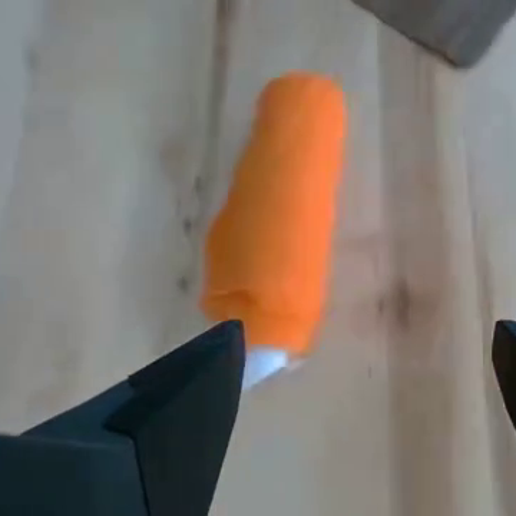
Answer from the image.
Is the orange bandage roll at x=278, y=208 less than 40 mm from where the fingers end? No
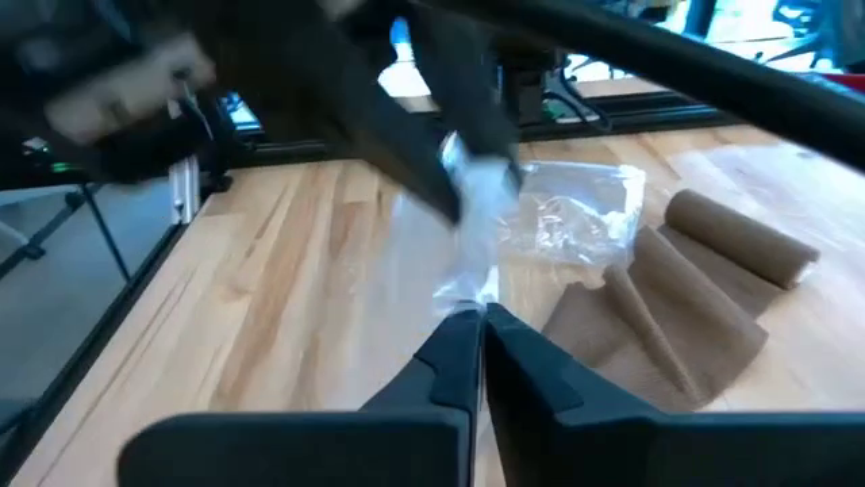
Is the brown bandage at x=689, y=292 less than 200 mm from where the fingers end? No
